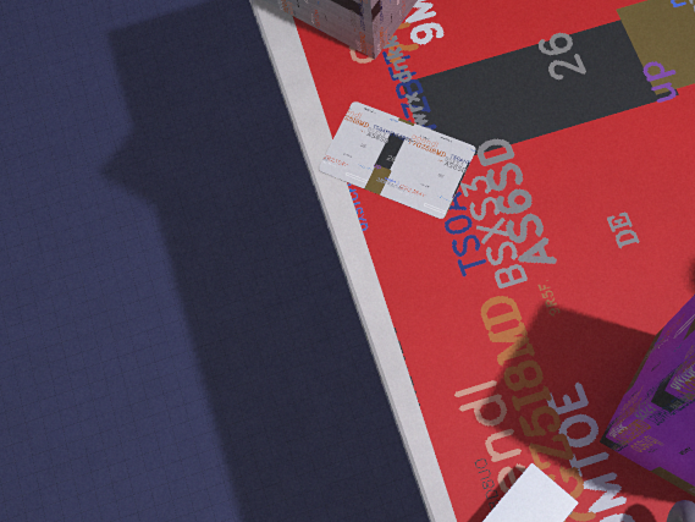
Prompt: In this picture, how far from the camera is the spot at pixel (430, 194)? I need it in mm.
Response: around 547 mm

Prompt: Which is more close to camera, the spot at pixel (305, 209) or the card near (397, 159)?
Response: the card near (397, 159)

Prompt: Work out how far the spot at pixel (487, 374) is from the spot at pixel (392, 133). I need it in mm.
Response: around 165 mm

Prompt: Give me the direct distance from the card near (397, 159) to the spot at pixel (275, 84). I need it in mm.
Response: around 803 mm

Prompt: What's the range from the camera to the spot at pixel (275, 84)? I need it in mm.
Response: around 1323 mm

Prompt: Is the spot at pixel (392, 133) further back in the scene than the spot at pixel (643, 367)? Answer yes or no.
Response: yes

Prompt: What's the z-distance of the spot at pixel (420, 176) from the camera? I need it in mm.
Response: around 552 mm

